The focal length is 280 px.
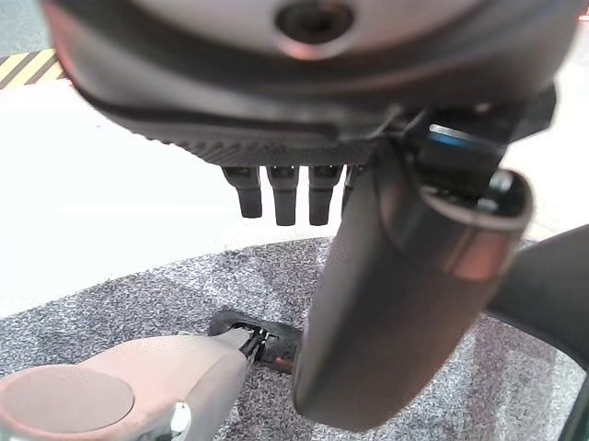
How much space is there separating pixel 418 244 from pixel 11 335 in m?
0.579

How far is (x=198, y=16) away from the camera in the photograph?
0.134ft

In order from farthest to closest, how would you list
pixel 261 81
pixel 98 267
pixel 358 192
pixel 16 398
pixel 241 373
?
pixel 98 267, pixel 241 373, pixel 16 398, pixel 358 192, pixel 261 81

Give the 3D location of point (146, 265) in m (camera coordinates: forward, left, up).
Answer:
(0.432, 0.248, -0.054)

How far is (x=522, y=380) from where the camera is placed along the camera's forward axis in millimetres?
463

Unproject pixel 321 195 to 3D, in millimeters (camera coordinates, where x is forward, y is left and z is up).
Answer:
(170, -9, 22)

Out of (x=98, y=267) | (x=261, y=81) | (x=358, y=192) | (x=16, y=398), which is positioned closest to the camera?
(x=261, y=81)

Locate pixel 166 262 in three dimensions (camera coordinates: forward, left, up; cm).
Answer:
(43.6, 22.0, -4.8)

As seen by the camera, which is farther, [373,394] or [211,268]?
[211,268]

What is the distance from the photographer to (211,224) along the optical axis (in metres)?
0.452

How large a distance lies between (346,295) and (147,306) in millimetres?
447

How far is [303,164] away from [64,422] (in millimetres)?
160

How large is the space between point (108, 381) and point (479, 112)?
0.215 meters

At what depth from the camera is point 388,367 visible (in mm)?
66

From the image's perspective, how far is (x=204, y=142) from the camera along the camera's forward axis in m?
0.064

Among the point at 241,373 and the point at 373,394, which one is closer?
the point at 373,394

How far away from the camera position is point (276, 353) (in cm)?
39.9

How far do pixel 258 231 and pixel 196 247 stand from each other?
10.0 cm

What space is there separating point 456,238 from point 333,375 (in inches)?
1.90

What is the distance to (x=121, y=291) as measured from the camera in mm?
421

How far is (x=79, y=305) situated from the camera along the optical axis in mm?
411

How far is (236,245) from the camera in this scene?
1.476 feet
